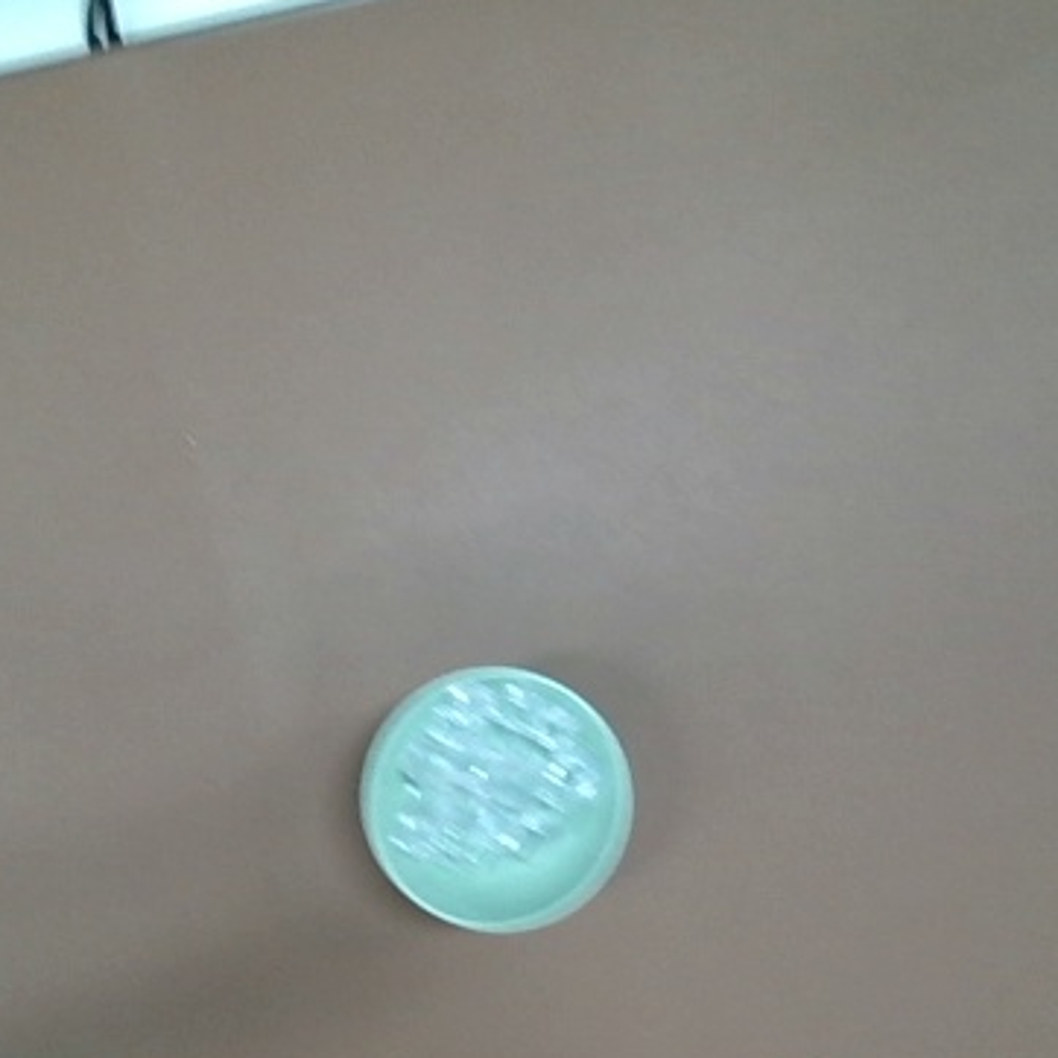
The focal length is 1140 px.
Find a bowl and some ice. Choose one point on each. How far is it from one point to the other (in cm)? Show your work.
Bowl: pixel (585, 866), depth ≈ 59.3 cm
Ice: pixel (498, 781), depth ≈ 60.5 cm
Difference across the image ≈ 6.3 cm
Depth difference = 60.5 - 59.3 = 1.2 cm
Straight-line distance = √(difference across the image² + depth difference²) = √(6.3² + 1.2²) = 6.4 cm
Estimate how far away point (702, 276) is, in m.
0.618
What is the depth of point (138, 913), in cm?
61.7
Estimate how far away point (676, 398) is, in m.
0.622
